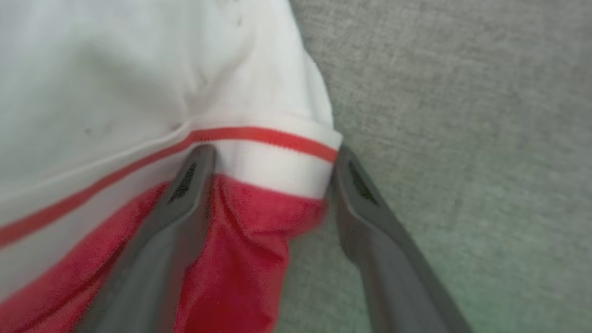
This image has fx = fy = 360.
(1) distance camera the striped sleeve cuff near column 269, row 156
Solution: 90 millimeters.
(2) Camera-to-spot at column 225, row 142 range?
Solution: 94 millimeters.
(3) From where the camera is, is the spot at column 468, row 190 the more distant one compared to the spot at column 98, row 313? Return a boolean.
Solution: True
(4) The spot at column 433, row 64: less than 200 millimeters from camera? Return a boolean.
Solution: True
(5) In three-dimensional space, how far apart are the spot at column 468, row 190 and the striped sleeve cuff near column 269, row 156?
Solution: 51 millimeters.
(6) For this image, determine the depth of the spot at column 519, row 88.
Solution: 91 millimeters.
(7) What is the distance between the camera and the spot at column 318, row 175?
Solution: 90 millimeters.
